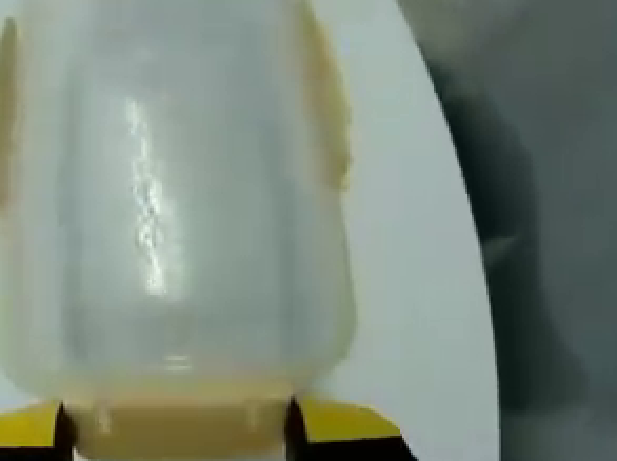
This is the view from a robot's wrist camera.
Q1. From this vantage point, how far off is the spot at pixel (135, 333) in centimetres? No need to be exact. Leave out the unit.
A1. 16

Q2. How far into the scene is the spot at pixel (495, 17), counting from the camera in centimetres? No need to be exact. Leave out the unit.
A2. 24

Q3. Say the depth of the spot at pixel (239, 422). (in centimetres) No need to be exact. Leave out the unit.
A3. 12

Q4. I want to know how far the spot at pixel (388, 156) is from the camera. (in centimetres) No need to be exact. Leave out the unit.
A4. 24

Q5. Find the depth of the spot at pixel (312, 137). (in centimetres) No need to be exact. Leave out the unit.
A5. 20

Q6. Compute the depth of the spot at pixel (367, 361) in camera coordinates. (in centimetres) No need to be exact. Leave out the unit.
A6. 21

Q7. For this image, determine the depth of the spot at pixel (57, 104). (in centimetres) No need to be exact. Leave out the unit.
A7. 17

